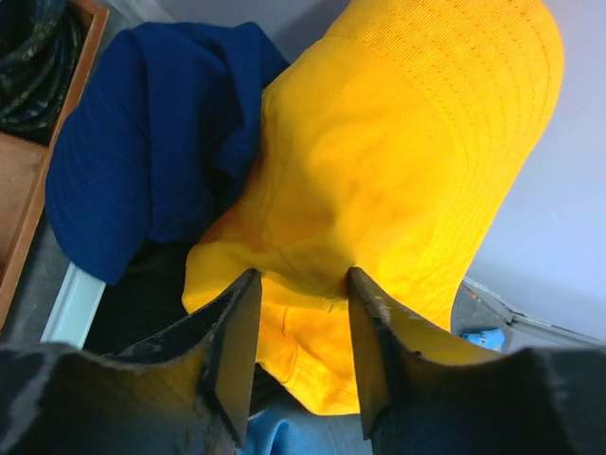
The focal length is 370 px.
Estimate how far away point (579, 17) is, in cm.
13.9
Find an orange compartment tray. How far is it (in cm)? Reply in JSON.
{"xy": [19, 191], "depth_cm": 22.9}
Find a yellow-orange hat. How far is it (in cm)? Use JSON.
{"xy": [398, 171], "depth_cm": 13.5}
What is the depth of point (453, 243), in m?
0.179
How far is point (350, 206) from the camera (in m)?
0.129
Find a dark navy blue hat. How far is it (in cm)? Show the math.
Location: (151, 143)
Opposite edges: (88, 273), (224, 27)
Size in the image = sqrt((224 - 88)^2 + (273 - 27)^2) = 281 px
Real size: about 10.7 cm
Distance = focal length * real size / size in the image = 370 * 10.7 / 281 = 14.1 cm
